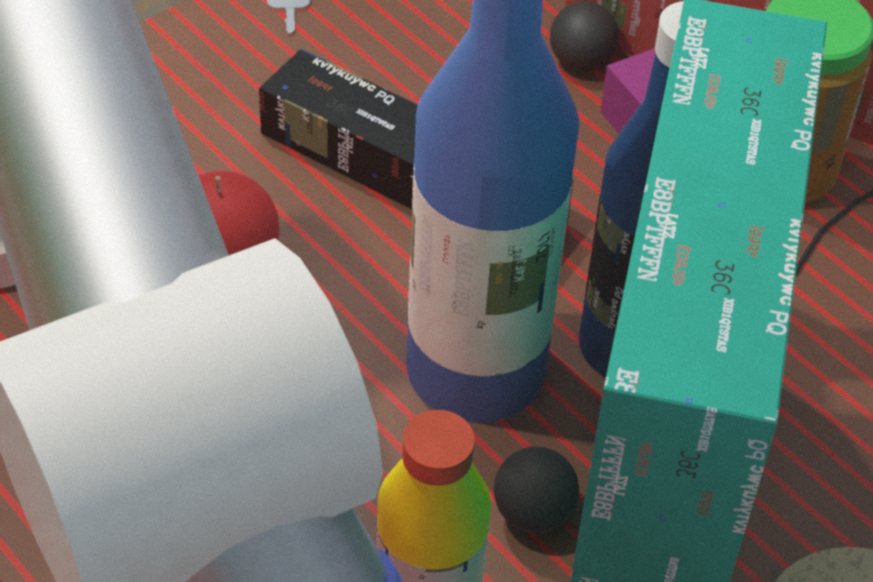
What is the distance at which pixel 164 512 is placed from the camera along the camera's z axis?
477 millimetres

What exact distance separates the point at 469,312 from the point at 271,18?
34.7 centimetres

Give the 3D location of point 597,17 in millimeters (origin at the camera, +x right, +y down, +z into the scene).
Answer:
(98, -166, 1127)

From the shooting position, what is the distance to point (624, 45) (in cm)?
116.4

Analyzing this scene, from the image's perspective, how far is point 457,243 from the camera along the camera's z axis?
2.870ft

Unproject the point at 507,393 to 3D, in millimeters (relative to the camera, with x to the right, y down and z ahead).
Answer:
(37, 53, 962)

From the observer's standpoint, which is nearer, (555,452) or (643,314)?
(643,314)

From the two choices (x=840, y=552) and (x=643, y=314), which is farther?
(x=840, y=552)

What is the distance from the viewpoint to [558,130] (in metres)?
0.839

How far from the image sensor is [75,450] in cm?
46.9

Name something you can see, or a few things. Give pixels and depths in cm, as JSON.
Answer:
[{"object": "bottle", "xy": [436, 504], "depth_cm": 78.6}]

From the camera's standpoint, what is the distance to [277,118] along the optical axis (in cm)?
109.0

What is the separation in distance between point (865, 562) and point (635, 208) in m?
0.213

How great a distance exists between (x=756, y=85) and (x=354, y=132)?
13.94 inches

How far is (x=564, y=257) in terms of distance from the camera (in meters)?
1.054

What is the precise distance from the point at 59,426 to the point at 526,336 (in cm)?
48.3

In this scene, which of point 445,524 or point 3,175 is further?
point 445,524

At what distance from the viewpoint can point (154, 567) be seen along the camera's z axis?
0.485 meters
